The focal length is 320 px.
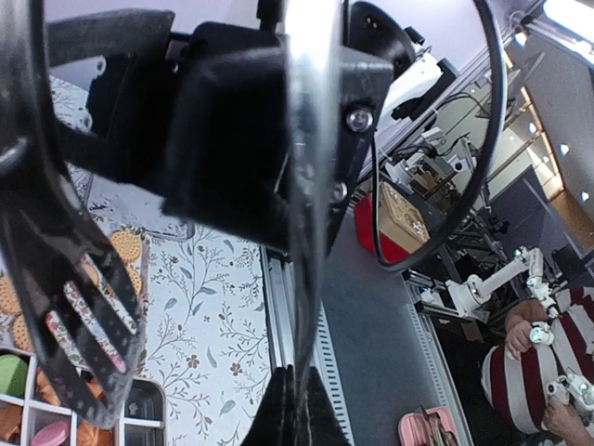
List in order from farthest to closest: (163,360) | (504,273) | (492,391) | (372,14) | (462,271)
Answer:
(462,271) > (504,273) > (492,391) > (163,360) > (372,14)

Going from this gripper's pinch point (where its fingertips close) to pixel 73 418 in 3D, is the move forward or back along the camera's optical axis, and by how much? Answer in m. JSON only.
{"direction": "forward", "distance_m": 0.097}

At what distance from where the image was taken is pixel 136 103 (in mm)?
97

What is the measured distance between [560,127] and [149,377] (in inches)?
209.99

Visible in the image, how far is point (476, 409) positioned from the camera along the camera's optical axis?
696mm

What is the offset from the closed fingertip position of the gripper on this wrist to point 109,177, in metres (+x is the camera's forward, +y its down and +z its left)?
(0.003, -0.066, 0.064)

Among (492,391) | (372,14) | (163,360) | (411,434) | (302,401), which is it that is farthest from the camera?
(492,391)

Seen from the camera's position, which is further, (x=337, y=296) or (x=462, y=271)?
(x=462, y=271)

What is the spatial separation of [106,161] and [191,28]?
1.886 feet

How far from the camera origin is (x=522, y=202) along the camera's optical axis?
313.9 centimetres

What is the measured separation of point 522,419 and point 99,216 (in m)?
1.17

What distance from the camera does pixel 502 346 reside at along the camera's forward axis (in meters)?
0.87

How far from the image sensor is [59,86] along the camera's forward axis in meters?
0.48

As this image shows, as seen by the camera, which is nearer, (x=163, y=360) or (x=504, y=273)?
(x=163, y=360)

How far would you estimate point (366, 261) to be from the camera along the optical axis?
80.6 cm

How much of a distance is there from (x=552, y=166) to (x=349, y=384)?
5488mm

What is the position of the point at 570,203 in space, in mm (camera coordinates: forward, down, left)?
(3823, -242, -4536)

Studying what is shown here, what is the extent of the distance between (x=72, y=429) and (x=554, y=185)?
5.90 m

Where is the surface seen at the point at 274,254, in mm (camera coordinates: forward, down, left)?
(595, 67, 37)

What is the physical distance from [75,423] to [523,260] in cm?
115.5

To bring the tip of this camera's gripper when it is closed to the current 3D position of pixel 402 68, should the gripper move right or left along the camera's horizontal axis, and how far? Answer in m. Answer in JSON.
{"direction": "right", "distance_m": 0.065}

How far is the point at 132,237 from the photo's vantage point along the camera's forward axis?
39.9cm

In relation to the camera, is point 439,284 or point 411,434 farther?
point 439,284

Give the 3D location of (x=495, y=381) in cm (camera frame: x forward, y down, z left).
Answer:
(76.9, 51.3, -63.4)

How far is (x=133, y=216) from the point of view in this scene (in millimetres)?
436

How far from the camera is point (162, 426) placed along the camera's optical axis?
0.24 m

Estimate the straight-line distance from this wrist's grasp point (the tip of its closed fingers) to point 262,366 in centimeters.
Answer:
36.6
